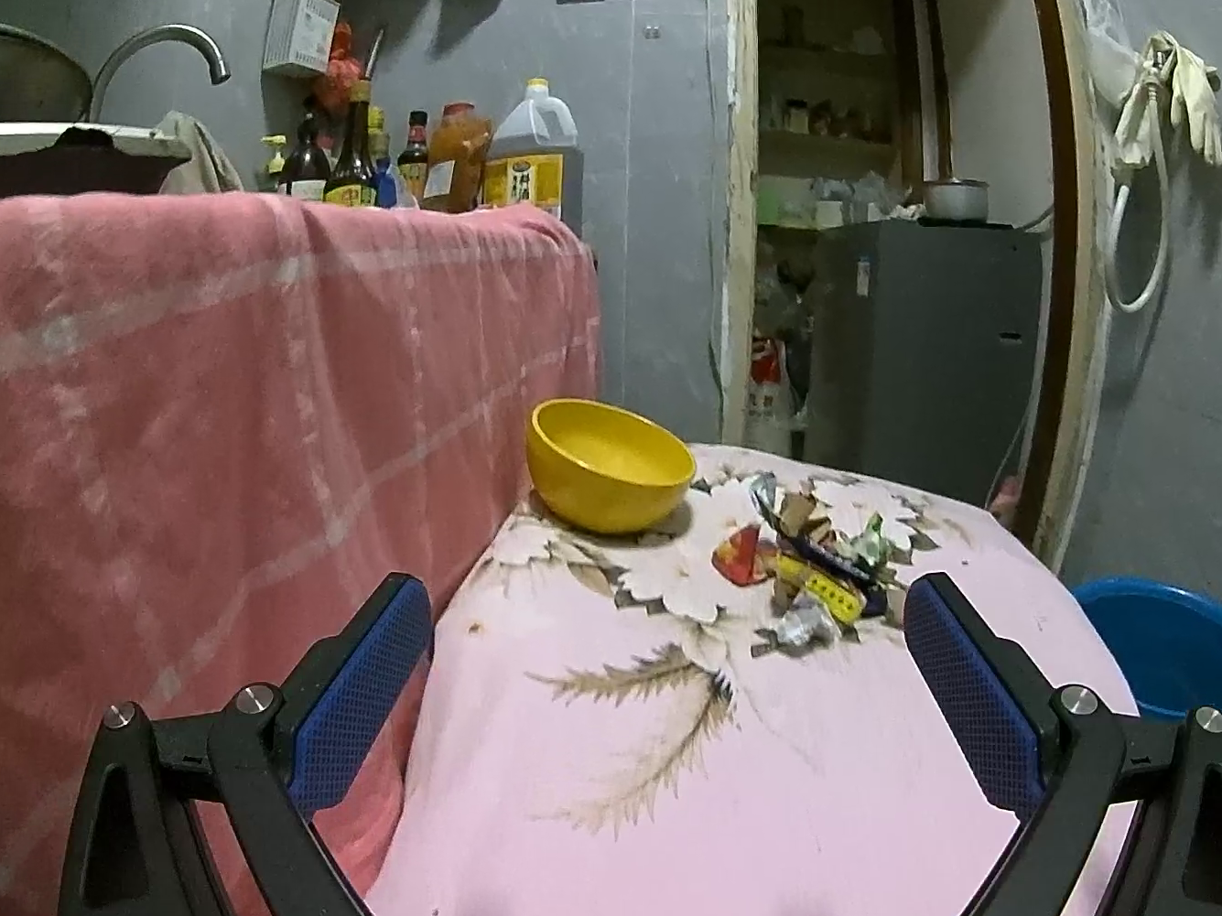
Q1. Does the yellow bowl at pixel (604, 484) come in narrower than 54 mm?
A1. No

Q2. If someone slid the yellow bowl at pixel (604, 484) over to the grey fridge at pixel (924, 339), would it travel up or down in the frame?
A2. Up

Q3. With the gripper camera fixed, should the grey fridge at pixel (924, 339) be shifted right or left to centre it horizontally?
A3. Left

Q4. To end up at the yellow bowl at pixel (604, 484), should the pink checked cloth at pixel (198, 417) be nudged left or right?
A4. Right

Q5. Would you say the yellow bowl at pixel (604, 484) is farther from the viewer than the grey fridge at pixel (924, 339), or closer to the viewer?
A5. Closer

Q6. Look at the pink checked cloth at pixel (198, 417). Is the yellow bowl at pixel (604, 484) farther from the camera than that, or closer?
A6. Farther

